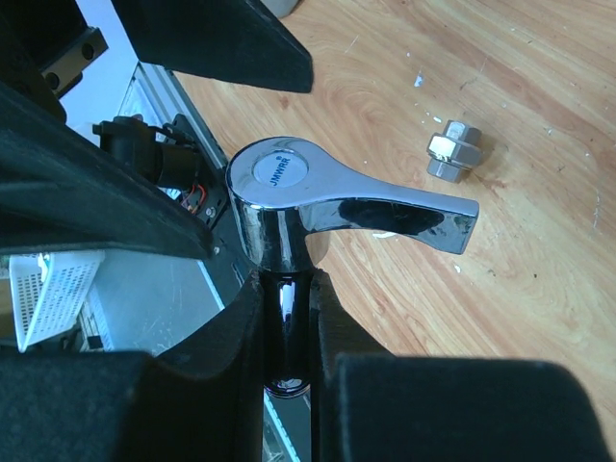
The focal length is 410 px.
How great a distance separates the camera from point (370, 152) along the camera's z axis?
0.394 m

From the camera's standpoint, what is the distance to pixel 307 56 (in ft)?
0.449

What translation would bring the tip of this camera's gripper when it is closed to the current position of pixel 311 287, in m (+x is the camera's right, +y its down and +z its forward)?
(0.006, -0.002, -0.026)

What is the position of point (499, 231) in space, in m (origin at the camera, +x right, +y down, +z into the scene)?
(0.144, 0.000, 0.309)

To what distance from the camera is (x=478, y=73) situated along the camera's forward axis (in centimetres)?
32.3

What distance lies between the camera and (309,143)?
119mm

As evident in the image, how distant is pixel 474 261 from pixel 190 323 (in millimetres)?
429

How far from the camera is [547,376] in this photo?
0.033m

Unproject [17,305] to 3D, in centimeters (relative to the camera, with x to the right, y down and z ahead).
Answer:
(-65.1, 16.7, 92.4)

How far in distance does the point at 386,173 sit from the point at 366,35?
0.463 ft

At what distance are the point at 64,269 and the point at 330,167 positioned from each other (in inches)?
33.86

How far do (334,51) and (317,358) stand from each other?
413 millimetres

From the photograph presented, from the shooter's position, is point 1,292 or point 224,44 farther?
point 1,292

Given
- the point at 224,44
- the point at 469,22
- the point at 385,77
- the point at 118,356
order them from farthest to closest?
the point at 385,77, the point at 469,22, the point at 224,44, the point at 118,356

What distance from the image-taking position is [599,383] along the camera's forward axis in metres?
0.262

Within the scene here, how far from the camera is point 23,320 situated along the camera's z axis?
0.907 metres

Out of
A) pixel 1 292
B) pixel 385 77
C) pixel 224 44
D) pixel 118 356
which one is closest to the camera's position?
pixel 118 356

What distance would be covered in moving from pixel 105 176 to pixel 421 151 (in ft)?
1.004

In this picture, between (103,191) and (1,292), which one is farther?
(1,292)

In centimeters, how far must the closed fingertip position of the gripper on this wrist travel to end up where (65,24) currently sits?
13.1

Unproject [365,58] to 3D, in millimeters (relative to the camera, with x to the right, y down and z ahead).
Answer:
(56, -169, 402)

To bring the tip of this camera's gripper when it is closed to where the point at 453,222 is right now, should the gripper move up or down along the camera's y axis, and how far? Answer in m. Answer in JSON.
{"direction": "up", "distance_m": 0.021}

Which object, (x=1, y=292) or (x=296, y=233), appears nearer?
(x=296, y=233)

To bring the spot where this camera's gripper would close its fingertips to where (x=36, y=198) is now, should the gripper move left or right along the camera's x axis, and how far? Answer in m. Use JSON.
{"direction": "left", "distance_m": 0.065}

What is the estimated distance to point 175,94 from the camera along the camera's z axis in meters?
0.658

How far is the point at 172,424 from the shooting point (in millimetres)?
39
